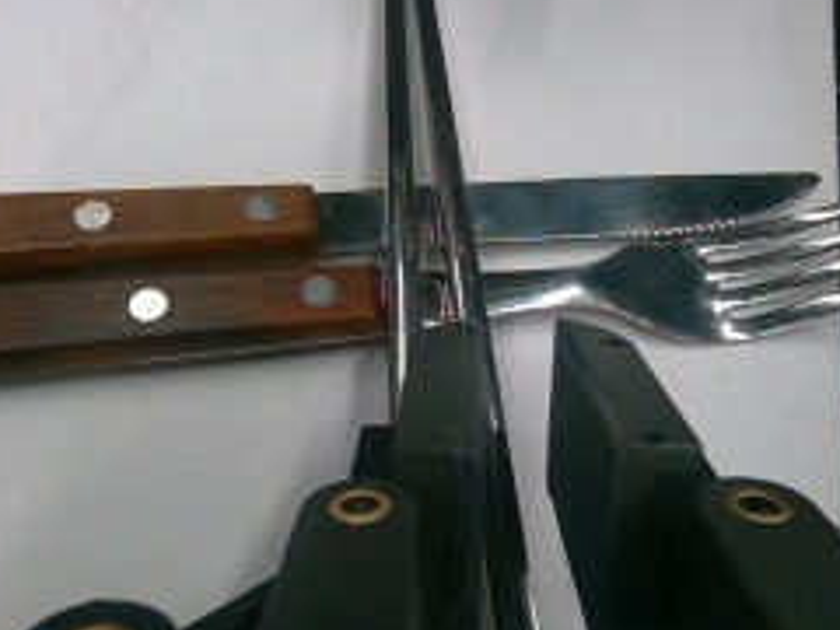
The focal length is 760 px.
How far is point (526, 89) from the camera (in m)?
0.167
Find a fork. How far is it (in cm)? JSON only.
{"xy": [729, 285], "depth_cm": 14.1}
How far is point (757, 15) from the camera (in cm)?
18.9
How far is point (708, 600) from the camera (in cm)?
6.6
